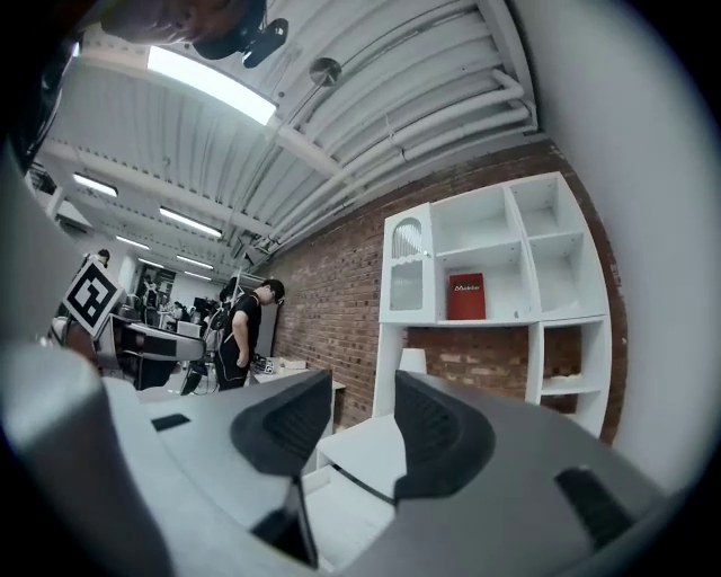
1. camera to the desk near (362, 441) distance pls
(Unit: m) Roughly is fine.
0.5 meters
2. What is the distance between the camera and the surface at (504, 231)? (Unit: m) Roughly is fine.
0.8 meters
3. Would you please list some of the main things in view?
In view are a white shelving unit, a red box or book, a brick wall, a person in dark clothes, ceiling lights, pipes, a black-and-white square marker and the gripper's jaws.
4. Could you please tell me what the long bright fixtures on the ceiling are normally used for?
They are normally used to light up the room.
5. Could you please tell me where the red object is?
It is on a shelf of the white cabinet against the brick wall.
